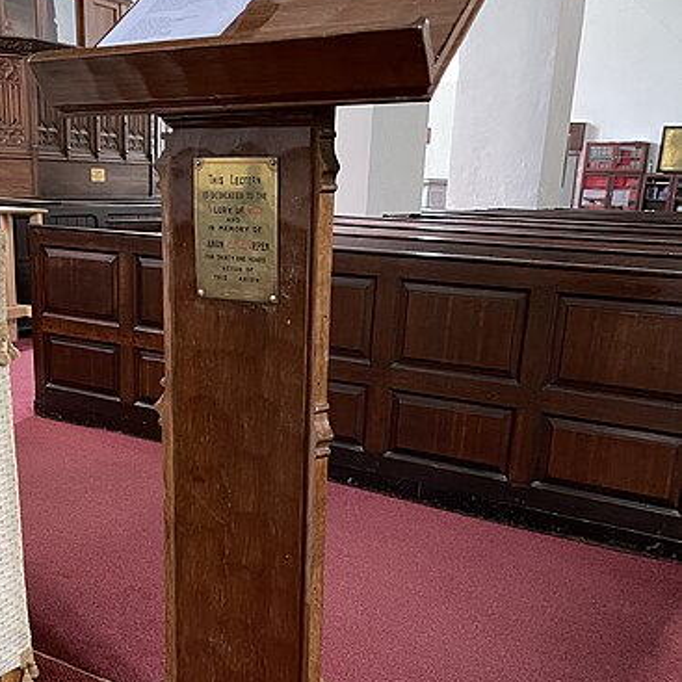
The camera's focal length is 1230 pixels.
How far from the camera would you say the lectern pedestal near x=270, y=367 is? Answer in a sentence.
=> The lectern pedestal near x=270, y=367 sits about 1.61m away.
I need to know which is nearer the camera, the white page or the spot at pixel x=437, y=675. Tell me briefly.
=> The white page.
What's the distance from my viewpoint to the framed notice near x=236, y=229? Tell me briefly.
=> Approximately 1.58m.
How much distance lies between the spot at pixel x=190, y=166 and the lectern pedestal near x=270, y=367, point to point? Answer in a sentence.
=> That's roughly 0.28m.
